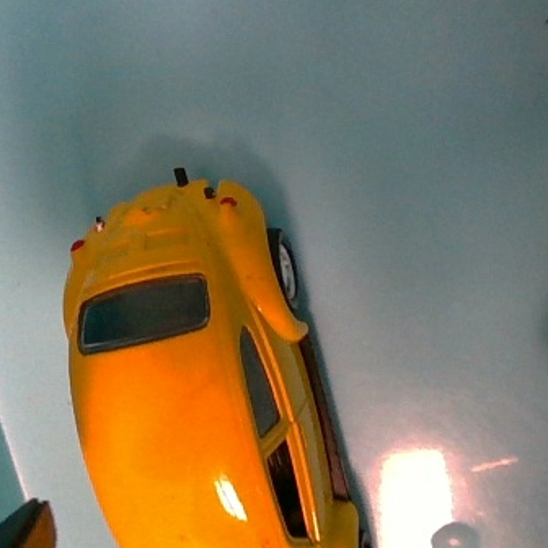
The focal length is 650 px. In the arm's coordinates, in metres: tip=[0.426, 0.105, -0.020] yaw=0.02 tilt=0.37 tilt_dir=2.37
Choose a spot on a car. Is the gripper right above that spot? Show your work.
Car: pixel (209, 441)
Going straight down, the gripper lands at: (313, 462)
Offset right in the image ~ -0.015 m
Offset up in the image ~ 0.007 m
Image right, in the arm's axes = (cos(yaw), sin(yaw)) = (cos(0.02), sin(0.02)) = (1.000, 0.020)
Image up, in the arm's axes = (-sin(yaw), cos(yaw)) = (-0.020, 1.000)
Move = offset right * image right + offset up * image up = -0.015 * (1.000, 0.020) + 0.007 * (-0.020, 1.000) = (-0.015, 0.007) m
Target = tip + move = (0.426, 0.105) + (-0.015, 0.007) = (0.411, 0.112) m
Length of the move = sqrt((-0.015)**2 + 0.007**2) = 0.017 m
Lined up (within 0.02 m)? 0.017 < 0.02, so yes
